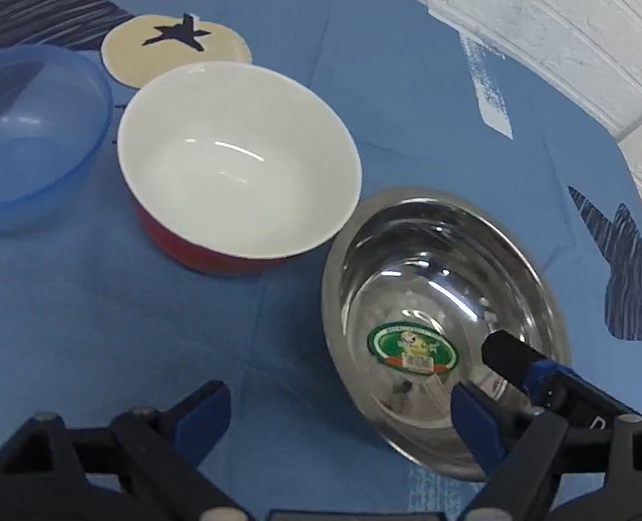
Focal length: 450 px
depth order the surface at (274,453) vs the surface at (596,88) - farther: the surface at (596,88)
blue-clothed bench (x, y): (42,312)
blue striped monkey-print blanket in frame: 0
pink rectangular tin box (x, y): not in this picture
